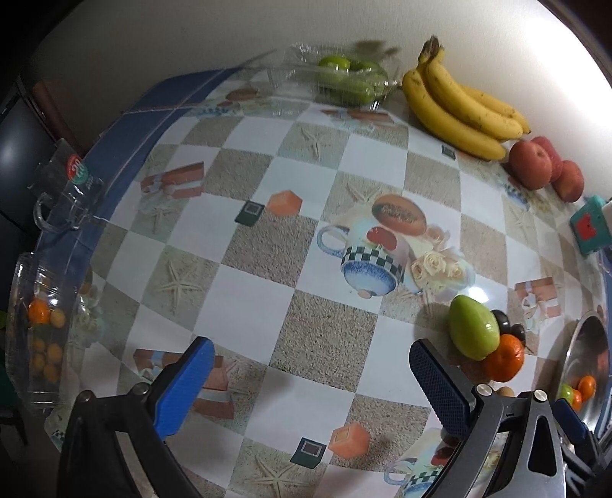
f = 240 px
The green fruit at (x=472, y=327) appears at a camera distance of 13 centimetres.
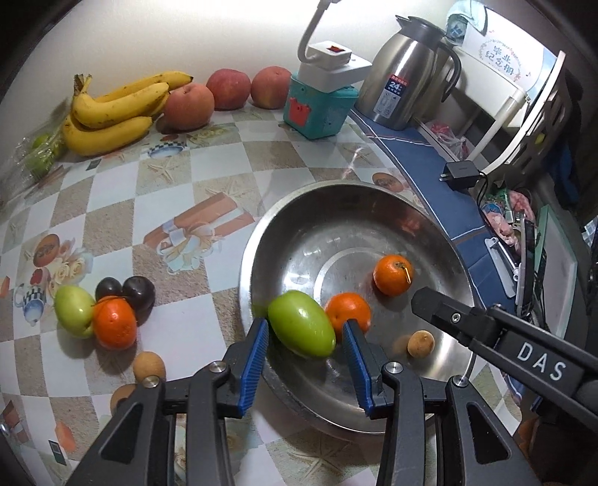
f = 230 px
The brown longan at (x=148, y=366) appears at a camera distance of 11 centimetres.
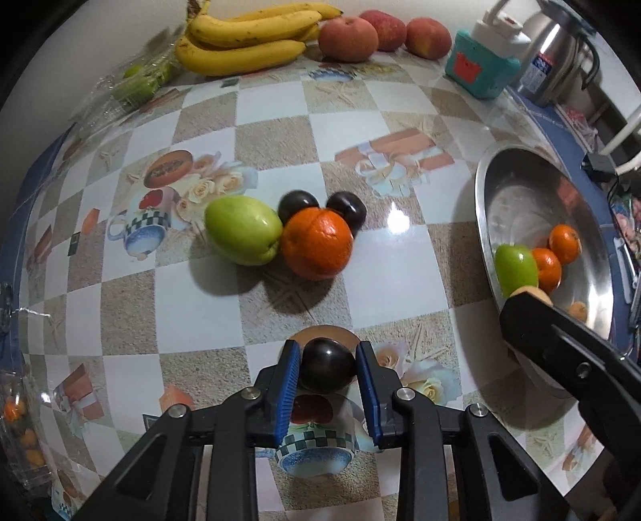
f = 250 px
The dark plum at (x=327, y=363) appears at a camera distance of 11 centimetres.
